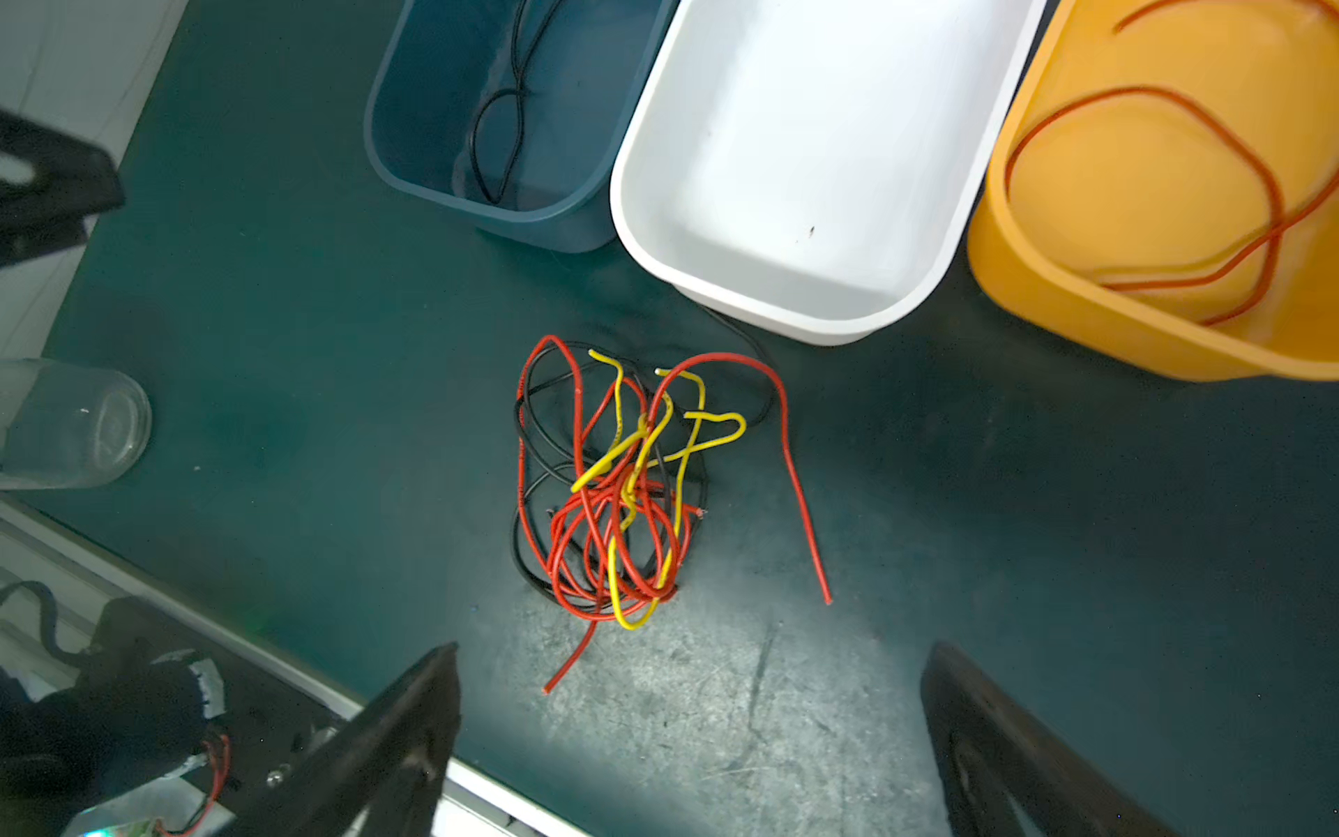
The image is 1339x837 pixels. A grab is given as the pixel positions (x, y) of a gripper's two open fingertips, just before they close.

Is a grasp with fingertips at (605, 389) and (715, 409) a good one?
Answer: No

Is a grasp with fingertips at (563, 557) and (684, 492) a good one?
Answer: Yes

